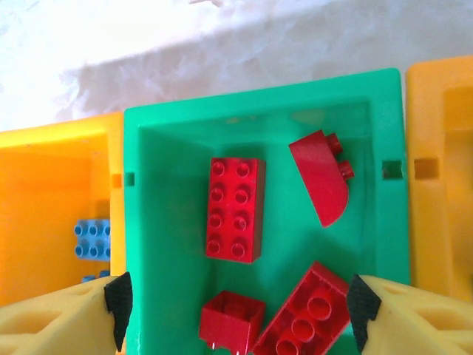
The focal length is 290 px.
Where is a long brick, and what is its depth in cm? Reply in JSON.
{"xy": [236, 208], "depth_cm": 17.8}
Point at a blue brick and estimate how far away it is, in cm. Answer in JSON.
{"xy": [92, 238], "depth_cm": 22.4}
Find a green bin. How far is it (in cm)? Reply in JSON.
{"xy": [148, 222], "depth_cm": 14.1}
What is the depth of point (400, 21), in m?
0.165
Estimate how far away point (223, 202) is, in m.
0.181
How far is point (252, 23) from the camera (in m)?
0.200
